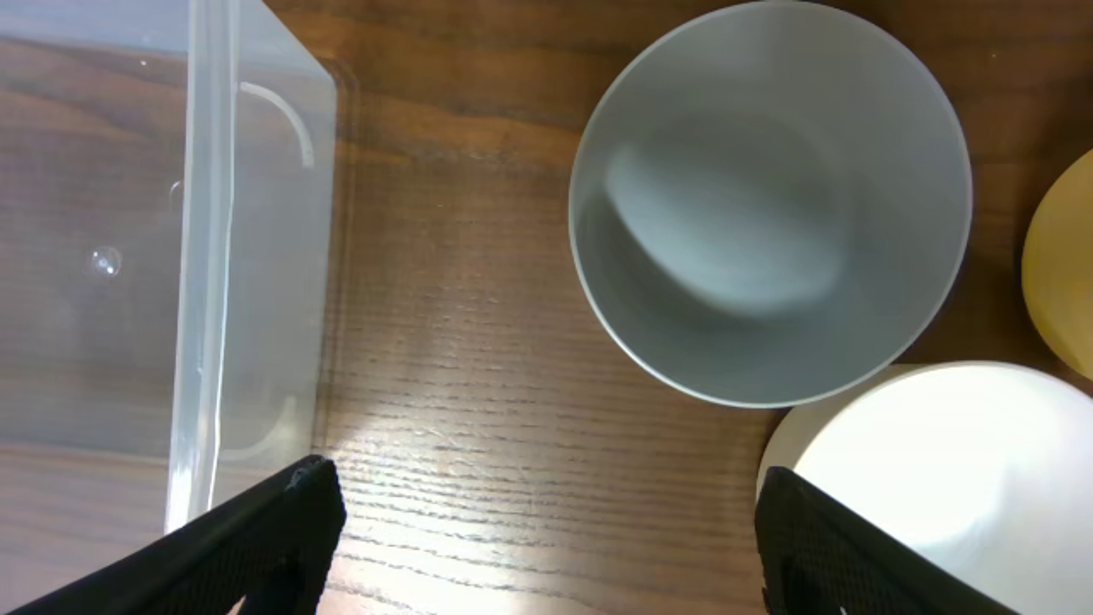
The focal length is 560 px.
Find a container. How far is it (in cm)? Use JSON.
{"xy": [168, 96], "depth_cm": 20.8}
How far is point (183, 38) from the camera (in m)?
0.206
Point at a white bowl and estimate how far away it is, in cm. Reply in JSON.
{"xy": [772, 185], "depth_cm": 20.9}
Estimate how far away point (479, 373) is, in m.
0.219
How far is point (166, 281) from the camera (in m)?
0.215
